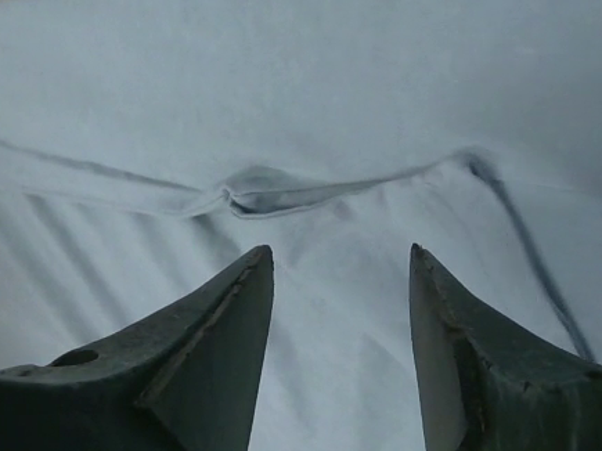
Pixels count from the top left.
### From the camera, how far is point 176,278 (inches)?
The estimated depth of point 176,278 from the camera is 12.5 in.

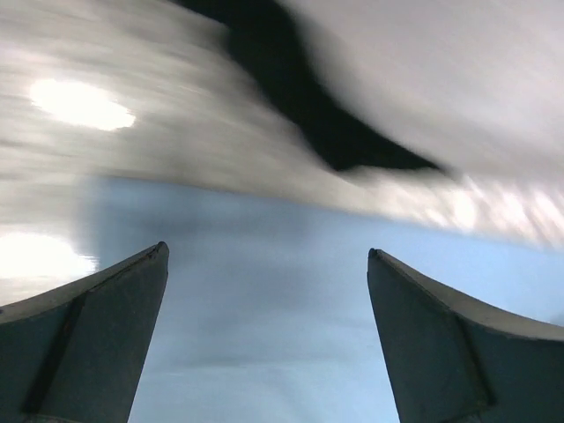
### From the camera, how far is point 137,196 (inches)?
The estimated depth of point 137,196 from the camera is 8.2 in.

